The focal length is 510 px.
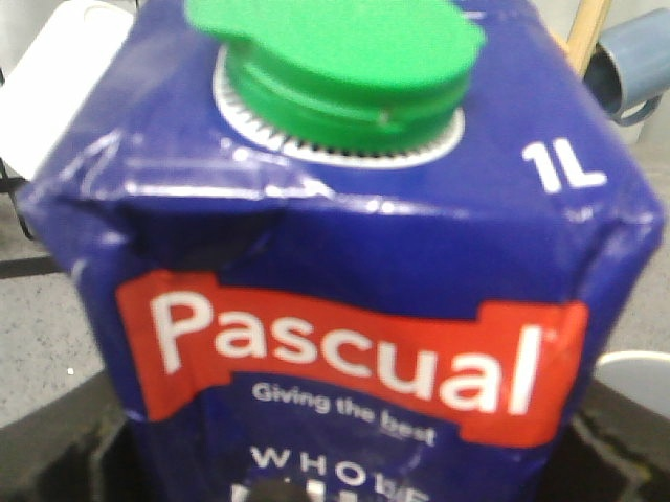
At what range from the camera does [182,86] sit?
0.202 feet

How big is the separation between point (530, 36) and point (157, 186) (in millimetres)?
54

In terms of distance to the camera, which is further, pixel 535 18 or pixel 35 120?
pixel 35 120

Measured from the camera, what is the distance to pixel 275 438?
0.240ft

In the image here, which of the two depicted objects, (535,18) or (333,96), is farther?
(535,18)

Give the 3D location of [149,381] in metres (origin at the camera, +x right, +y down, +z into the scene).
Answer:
(-0.023, 0.019, 0.065)

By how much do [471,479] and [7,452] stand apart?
0.057 metres

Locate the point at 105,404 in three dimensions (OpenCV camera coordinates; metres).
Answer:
(-0.032, 0.024, 0.073)

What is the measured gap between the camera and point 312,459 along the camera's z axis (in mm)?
75

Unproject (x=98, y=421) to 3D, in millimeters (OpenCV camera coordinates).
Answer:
(-30, 25, 67)

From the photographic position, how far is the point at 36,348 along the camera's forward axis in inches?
11.02

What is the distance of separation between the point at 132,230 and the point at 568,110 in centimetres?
5.2

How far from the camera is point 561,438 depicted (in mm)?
67

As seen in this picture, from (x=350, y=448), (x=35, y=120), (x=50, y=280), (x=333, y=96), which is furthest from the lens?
(x=50, y=280)

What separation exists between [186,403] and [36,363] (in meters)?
0.249

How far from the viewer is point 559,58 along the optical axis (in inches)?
2.75

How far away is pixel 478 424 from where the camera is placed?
0.066 m

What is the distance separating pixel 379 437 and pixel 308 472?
0.047ft

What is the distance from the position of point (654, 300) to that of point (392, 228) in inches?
15.56

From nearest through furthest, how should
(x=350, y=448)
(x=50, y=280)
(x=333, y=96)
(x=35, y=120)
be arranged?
(x=333, y=96) < (x=350, y=448) < (x=35, y=120) < (x=50, y=280)

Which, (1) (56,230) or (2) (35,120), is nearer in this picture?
(1) (56,230)

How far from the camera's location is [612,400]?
76mm

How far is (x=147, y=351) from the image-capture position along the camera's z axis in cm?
6.2
